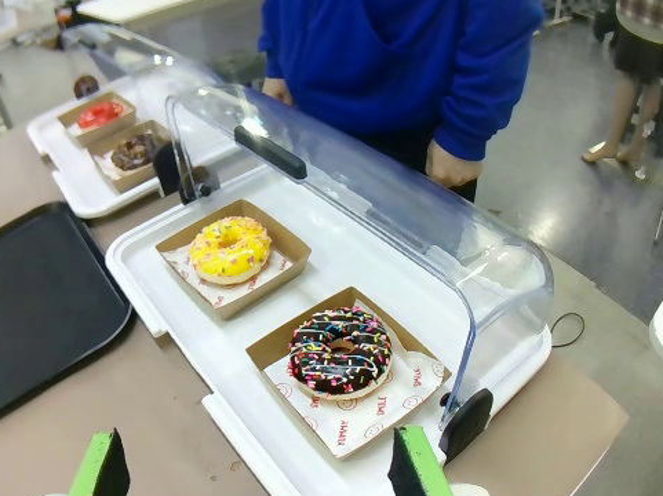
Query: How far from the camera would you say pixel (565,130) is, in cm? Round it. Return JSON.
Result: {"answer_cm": 238}
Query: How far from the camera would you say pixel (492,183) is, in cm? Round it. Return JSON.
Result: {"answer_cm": 205}
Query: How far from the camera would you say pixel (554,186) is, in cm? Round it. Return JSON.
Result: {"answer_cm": 203}
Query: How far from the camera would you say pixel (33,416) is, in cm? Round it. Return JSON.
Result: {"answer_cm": 43}
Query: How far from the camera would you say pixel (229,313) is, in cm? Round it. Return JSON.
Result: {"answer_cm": 51}
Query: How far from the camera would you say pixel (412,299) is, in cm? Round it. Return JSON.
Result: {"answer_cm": 52}
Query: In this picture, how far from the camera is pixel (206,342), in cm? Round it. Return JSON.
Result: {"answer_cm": 49}
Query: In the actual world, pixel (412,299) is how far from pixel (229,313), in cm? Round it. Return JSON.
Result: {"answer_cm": 19}
